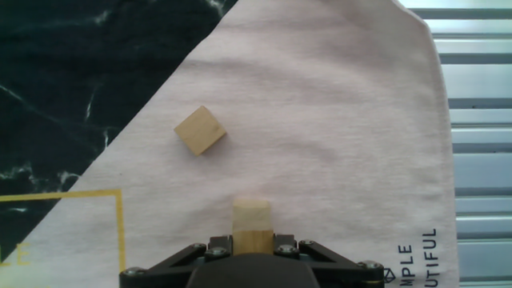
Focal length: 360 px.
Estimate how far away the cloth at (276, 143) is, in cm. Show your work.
True span ≈ 29.2 cm
Edge pixels: (111, 143), (450, 143)
Span in the image = 450 − 111 = 339 px
Depth = focal length × true span ÷ span in the image = 360 × 29.2 ÷ 339 = 31.0 cm
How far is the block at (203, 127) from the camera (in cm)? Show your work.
True span ≈ 3.0 cm
Edge pixels: (185, 143), (215, 118)
Span in the image = √((215 − 185)² + (143 − 118)²) = 39 px
Depth = focal length × true span ÷ span in the image = 360 × 3.0 ÷ 39 = 27.7 cm
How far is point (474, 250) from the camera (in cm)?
32.6
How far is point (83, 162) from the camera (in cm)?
31.3
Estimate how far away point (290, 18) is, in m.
0.315
